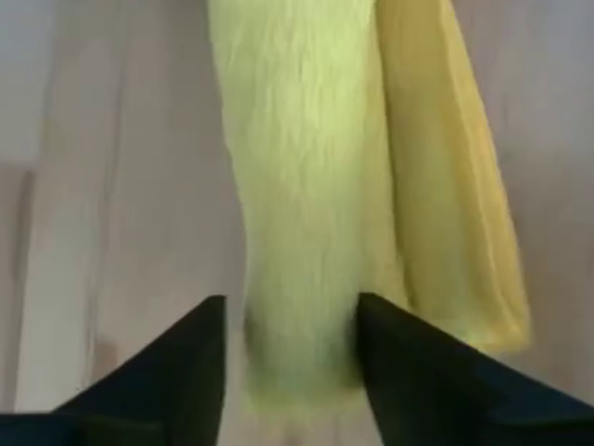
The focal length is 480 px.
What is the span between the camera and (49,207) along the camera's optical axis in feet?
0.59

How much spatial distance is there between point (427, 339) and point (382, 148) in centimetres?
4.5

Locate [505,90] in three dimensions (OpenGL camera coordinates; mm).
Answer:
(46, 29, -110)

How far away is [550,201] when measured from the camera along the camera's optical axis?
10.8 centimetres

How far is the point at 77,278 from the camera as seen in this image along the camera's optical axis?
0.17 meters

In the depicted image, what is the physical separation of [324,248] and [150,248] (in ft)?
0.27

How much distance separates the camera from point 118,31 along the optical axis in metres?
0.16

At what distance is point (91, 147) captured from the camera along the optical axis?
168 millimetres

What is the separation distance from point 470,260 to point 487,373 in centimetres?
3.9

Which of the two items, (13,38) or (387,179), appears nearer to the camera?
(387,179)

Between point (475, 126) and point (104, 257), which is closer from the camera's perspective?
point (475, 126)

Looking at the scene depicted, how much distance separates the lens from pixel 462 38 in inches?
4.35

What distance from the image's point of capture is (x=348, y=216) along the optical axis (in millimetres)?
100

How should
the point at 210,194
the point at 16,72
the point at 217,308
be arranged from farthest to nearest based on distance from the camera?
the point at 16,72, the point at 210,194, the point at 217,308

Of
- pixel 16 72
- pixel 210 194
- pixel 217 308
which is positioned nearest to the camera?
pixel 217 308

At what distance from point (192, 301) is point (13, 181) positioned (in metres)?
0.10

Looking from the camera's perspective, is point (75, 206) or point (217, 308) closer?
point (217, 308)

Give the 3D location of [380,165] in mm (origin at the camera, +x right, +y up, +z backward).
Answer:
(18, 13, -107)

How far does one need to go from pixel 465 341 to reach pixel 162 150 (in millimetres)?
106

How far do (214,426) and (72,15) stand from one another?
0.520ft

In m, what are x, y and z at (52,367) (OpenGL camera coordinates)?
(-0.099, -0.059, -0.182)

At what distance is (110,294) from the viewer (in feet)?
0.55

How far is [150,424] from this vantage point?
0.05 meters
